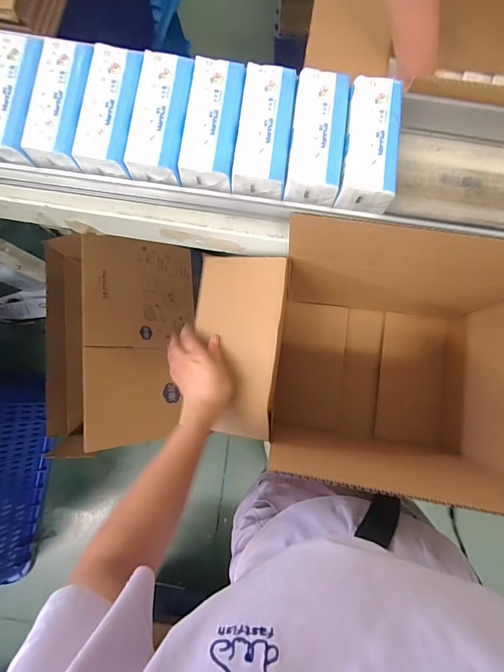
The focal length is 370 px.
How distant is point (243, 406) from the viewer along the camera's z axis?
51.2 centimetres

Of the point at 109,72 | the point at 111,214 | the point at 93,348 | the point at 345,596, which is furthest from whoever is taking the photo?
the point at 93,348

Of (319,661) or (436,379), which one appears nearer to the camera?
(319,661)

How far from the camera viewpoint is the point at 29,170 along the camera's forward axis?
456 mm

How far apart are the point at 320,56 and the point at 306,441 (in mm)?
682

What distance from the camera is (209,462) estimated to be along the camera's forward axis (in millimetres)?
1262

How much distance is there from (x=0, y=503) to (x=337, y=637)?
51.21 inches

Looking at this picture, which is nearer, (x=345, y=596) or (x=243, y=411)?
(x=345, y=596)

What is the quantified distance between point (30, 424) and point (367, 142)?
1289 millimetres

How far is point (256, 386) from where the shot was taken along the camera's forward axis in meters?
0.511

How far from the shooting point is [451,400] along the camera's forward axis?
2.381 feet

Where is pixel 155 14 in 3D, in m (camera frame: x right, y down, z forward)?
(-0.245, -0.816, 0.942)

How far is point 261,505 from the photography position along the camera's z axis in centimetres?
48.2

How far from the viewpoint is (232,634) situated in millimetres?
187

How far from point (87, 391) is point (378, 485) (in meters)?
0.697

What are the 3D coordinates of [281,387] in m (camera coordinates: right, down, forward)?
(0.063, 0.108, 0.778)

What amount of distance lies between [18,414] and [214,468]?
653 millimetres

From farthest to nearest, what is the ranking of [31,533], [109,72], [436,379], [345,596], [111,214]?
[31,533], [436,379], [111,214], [109,72], [345,596]

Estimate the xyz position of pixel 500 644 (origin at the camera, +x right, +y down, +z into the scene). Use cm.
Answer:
(13.6, 17.0, 20.4)

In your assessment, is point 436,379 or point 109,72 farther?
point 436,379

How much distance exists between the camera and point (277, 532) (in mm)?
411

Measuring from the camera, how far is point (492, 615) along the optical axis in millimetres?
227

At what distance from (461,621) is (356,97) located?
19.24 inches
